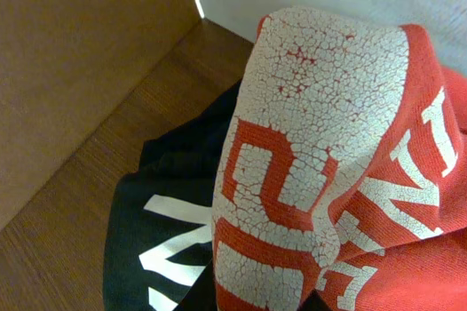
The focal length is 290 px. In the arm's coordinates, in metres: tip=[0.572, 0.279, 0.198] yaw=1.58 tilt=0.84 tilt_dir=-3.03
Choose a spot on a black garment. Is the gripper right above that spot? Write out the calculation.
Black garment: pixel (162, 240)
Where the gripper would land: (278, 270)
Gap right in the picture ~ -0.082 m
Gap up in the picture ~ 0.020 m
Picture right, in the arm's axes = (cos(yaw), sin(yaw)) = (cos(1.58), sin(1.58)) = (-0.009, 1.000)
Picture up, in the arm's axes = (-sin(yaw), cos(yaw)) = (-1.000, -0.009)
Move = gap right * picture right + gap up * picture up = -0.082 * (-0.009, 1.000) + 0.020 * (-1.000, -0.009) = (-0.019, -0.082) m
Goal = tip + move = (0.572, 0.279) + (-0.019, -0.082) = (0.553, 0.197) m
Length of the move = sqrt((-0.019)**2 + (-0.082)**2) = 0.084 m
Lined up (within 0.02 m)? 0.084 >= 0.02, so no
